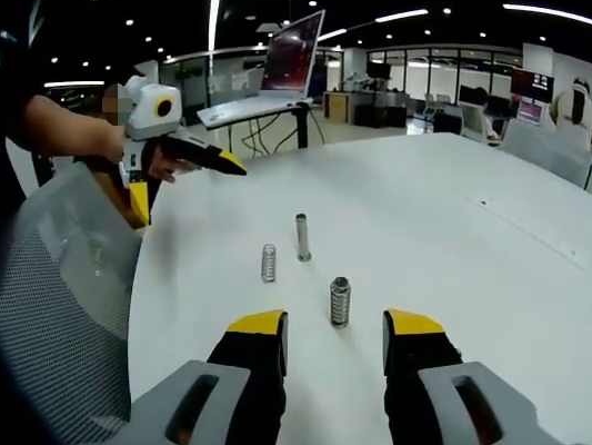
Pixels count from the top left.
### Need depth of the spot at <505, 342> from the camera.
~13.5 cm

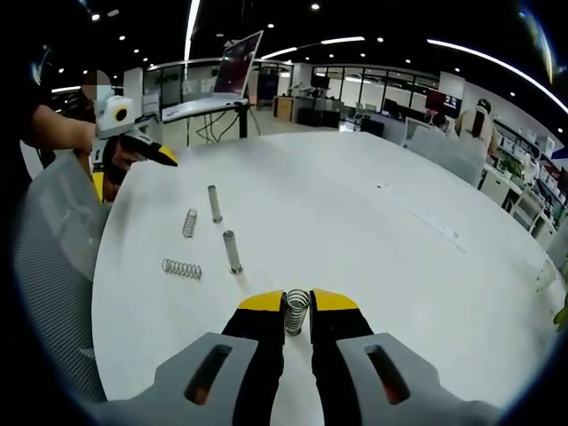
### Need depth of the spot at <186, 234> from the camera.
~24.1 cm

